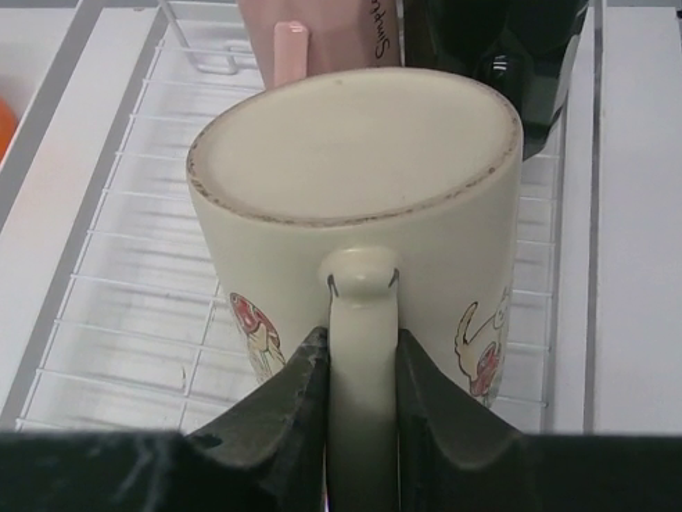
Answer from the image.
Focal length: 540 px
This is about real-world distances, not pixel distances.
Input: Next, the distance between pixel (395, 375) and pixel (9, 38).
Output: Pixel (395, 375) and pixel (9, 38) are 48.0 cm apart.
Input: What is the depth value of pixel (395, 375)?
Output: Relative to the camera, pixel (395, 375) sits at a depth of 12.1 cm.
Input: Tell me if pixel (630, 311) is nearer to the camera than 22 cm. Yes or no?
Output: no
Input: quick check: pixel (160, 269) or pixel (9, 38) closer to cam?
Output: Comparing pixel (160, 269) with pixel (9, 38), the nearer to the camera is pixel (160, 269).
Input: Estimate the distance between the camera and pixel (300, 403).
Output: Pixel (300, 403) is at a depth of 9.2 cm.
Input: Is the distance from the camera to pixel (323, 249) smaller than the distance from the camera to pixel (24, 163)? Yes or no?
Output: yes
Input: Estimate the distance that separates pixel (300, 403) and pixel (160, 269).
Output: The distance from pixel (300, 403) to pixel (160, 269) is 27.5 cm.
